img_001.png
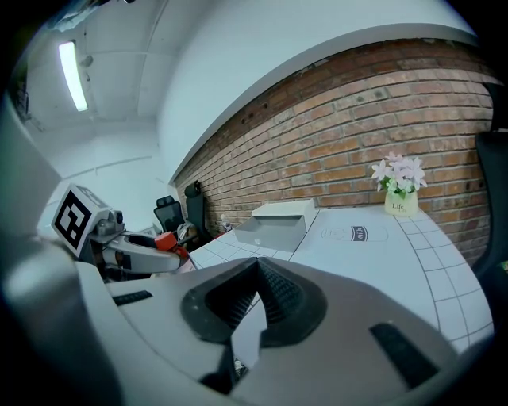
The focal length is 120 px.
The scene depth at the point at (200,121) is 0.81 m.
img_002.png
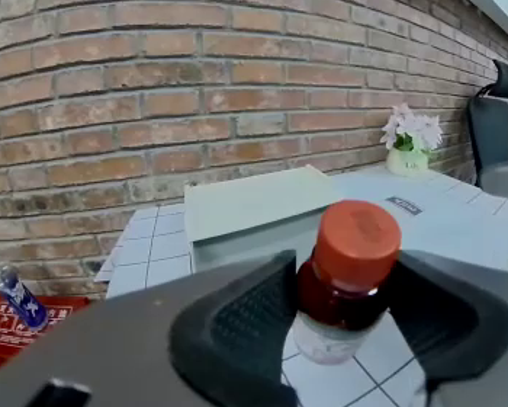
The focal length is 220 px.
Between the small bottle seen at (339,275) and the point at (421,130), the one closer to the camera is the small bottle seen at (339,275).
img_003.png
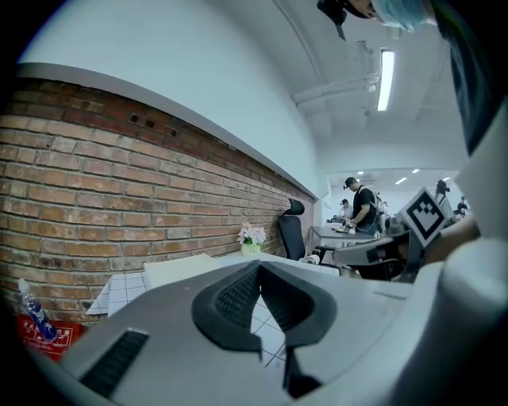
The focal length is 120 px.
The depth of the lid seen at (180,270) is 0.32 m.
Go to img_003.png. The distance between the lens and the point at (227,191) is 0.73 m.
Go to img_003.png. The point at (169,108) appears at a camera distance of 0.36 m.
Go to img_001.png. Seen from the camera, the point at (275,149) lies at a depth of 0.64 m.
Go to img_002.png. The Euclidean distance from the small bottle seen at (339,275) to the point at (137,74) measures 0.50 m.
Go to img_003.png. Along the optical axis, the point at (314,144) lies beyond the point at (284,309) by 2.41 m.
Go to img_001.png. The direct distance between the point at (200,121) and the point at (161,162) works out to 2.33 m.
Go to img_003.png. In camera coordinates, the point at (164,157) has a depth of 0.44 m.
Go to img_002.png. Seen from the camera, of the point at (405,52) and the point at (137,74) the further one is the point at (405,52).
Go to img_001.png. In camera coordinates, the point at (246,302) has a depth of 0.08 m.
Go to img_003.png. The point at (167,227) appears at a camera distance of 0.45 m.
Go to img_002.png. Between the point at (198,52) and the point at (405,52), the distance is 0.61 m.
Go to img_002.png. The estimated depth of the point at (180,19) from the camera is 0.36 m.
